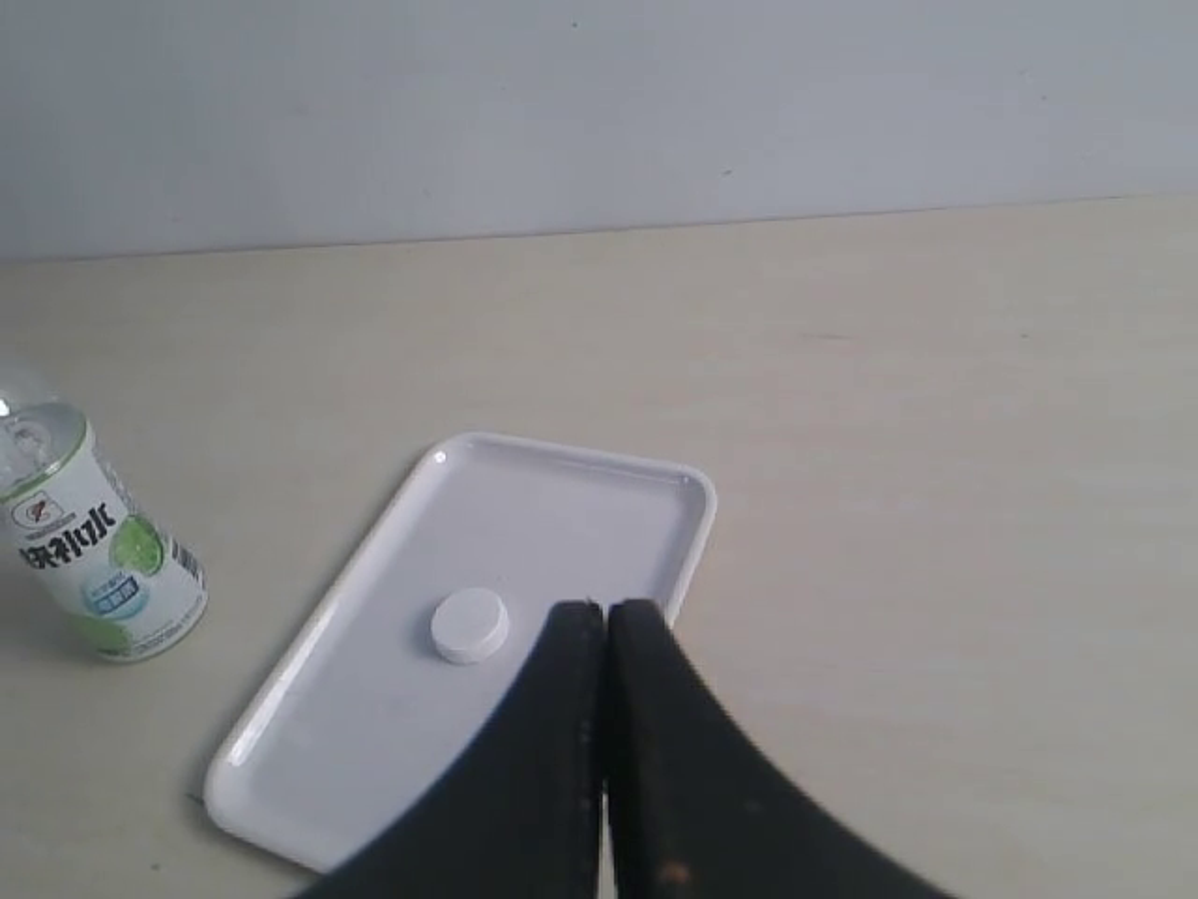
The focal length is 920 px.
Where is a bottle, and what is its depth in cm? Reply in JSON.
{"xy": [126, 581], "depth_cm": 49.4}
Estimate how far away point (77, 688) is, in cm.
52.3
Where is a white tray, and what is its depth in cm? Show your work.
Position in the image: (360, 720)
Edge pixels: (206, 787), (652, 461)
Size in the image = sqrt((652 - 206)^2 + (787 - 461)^2) = 552 px
True size ≈ 28.5 cm
Depth = focal length * true size / size in the image = 920 * 28.5 / 552 = 47.5 cm
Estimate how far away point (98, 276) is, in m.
0.870
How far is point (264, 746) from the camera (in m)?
0.470
